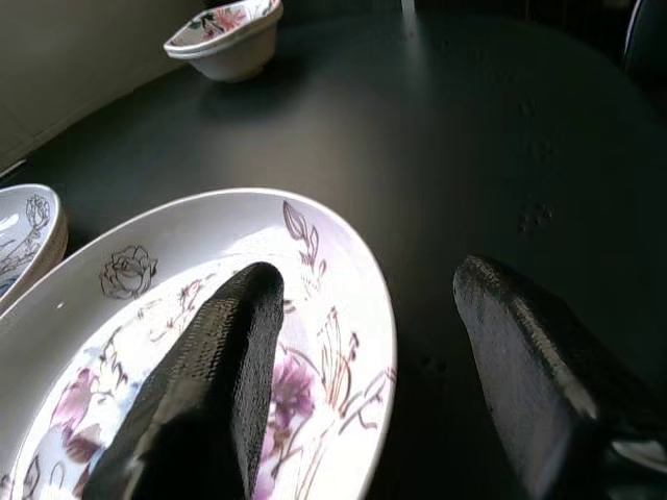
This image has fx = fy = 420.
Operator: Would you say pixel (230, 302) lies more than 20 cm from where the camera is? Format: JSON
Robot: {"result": false}
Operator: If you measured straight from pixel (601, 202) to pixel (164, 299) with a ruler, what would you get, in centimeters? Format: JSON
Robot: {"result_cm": 22.4}
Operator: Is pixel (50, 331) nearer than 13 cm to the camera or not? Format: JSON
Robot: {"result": false}
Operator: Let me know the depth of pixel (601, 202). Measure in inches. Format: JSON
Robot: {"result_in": 7.9}
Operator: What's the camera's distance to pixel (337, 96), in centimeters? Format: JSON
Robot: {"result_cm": 38.2}
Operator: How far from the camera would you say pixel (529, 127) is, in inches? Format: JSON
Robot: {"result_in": 10.2}
